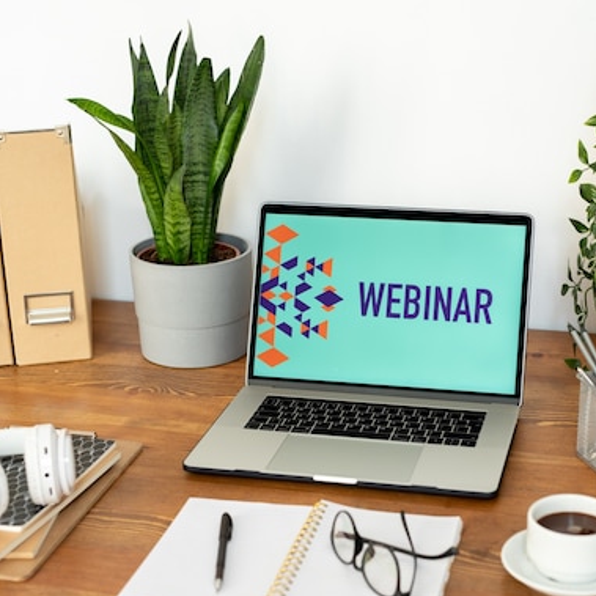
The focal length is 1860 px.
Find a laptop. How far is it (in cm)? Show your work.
Pixel: (379, 351)
Endpoints: (187, 470), (530, 238)
Size in the image = sqrt((530 - 187)^2 + (470 - 238)^2) = 414 px
Real size: about 48.5 cm
Depth = focal length * real size / size in the image = 1860 * 48.5 / 414 = 217.9 cm
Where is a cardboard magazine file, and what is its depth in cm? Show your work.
Pixel: (43, 246)
Endpoints: (27, 132), (55, 359)
Size in the image = sqrt((55 - 27)^2 + (359 - 132)^2) = 229 px
Real size: about 28.3 cm
Depth = focal length * real size / size in the image = 1860 * 28.3 / 229 = 229.9 cm
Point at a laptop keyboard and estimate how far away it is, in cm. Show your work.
Pixel: (368, 422)
Endpoints: (252, 415), (478, 428)
Size in the image = sqrt((478 - 252)^2 + (428 - 415)^2) = 226 px
Real size: about 26.0 cm
Depth = focal length * real size / size in the image = 1860 * 26.0 / 226 = 214.0 cm
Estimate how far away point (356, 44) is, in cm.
240.2
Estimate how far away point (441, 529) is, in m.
1.917
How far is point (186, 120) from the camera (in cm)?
226.0
